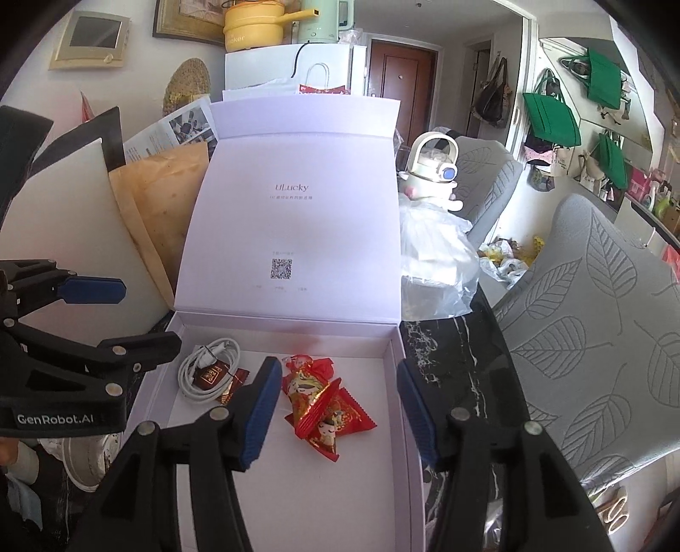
Q1. If you stretched a string from the spot at (137, 398) straight to the spot at (276, 381), how long would it be?
A1. about 15.5 centimetres

Q2. I need to know which is nearer the camera, the spot at (432, 89) or the spot at (490, 435).
A2. the spot at (490, 435)

Q3. How much is the distance from the spot at (326, 145) to the spot at (189, 274)?
A3. about 21.1 centimetres

Q4. closer one? the spot at (326, 145) / the spot at (137, 398)
A4. the spot at (137, 398)

Q5. What's farther from the viewpoint: the spot at (189, 274) or the spot at (276, 381)?
A5. the spot at (189, 274)

Q6. Camera distance of the spot at (270, 98)?
A6. about 23.0 centimetres

